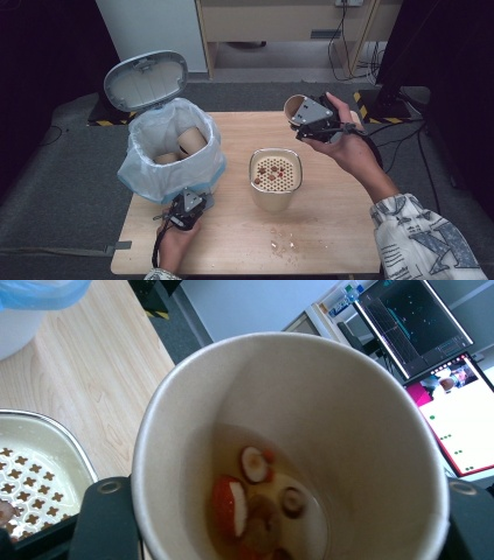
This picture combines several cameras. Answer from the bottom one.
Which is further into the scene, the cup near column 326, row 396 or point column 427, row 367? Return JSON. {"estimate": "point column 427, row 367"}
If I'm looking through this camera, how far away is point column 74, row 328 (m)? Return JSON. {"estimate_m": 0.41}
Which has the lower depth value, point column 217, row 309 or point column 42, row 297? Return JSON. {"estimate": "point column 42, row 297"}
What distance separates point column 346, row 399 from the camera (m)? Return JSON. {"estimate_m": 0.09}
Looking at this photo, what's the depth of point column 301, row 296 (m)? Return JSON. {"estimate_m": 1.35}
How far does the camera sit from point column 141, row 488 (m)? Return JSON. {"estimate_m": 0.06}
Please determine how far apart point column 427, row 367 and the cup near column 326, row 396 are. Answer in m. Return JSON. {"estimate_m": 1.78}
